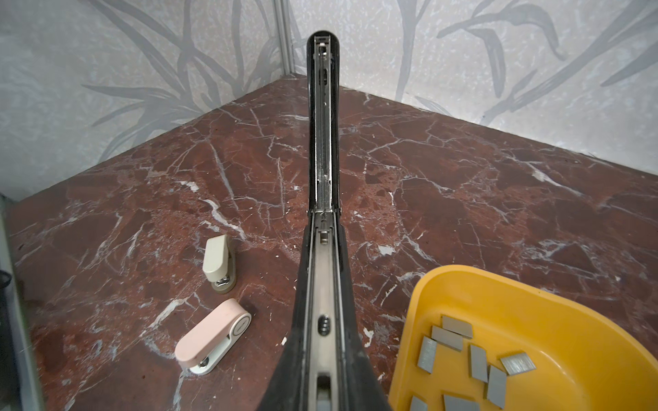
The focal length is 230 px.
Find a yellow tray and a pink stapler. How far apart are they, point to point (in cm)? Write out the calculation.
Yellow tray: pixel (480, 297), depth ≈ 21.7 cm
Pink stapler: pixel (202, 347), depth ≈ 20.4 cm
Offset across the image ≈ 25.7 cm
Depth offset = 21.7 - 20.4 = 1.3 cm
Total distance = sqrt(offset across the image^2 + depth offset^2) = sqrt(25.7^2 + 1.3^2) = 25.7 cm
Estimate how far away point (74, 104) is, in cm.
45.6
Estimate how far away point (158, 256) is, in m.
0.316
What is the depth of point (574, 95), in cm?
39.9
